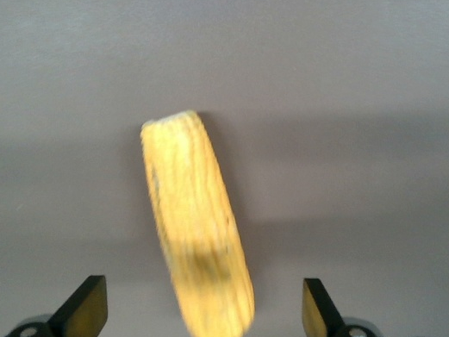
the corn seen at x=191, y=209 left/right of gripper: left
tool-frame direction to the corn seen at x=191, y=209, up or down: up
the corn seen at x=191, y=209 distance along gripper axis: 0.032 m
